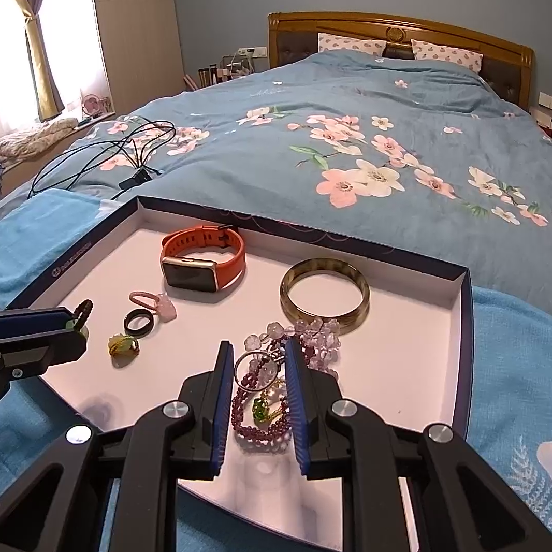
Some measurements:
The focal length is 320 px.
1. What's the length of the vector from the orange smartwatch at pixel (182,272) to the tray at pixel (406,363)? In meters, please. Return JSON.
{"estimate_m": 0.162}
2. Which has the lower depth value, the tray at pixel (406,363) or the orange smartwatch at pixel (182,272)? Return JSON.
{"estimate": "tray"}
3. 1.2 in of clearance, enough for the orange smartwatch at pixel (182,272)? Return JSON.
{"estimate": false}
